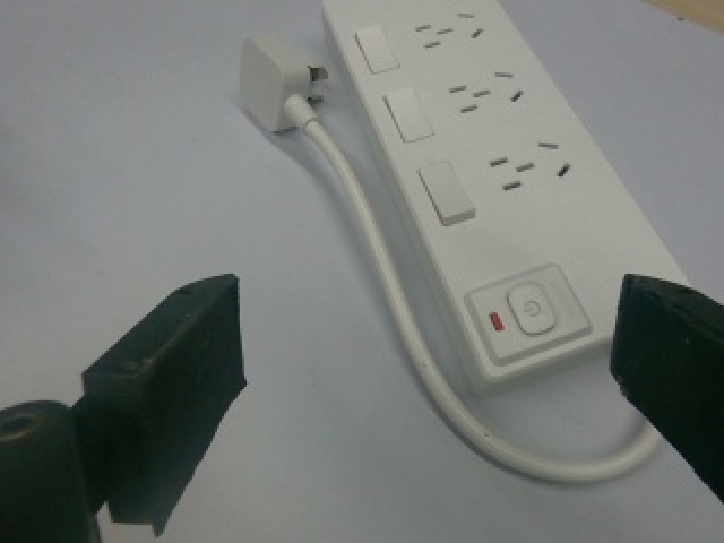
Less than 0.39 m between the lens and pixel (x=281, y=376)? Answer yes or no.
Yes.
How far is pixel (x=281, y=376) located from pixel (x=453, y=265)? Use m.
0.081 m.
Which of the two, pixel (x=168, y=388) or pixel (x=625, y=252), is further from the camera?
Pixel (x=625, y=252).
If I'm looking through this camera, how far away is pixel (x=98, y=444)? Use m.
0.067 m.
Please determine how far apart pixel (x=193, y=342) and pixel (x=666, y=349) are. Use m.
0.078 m.
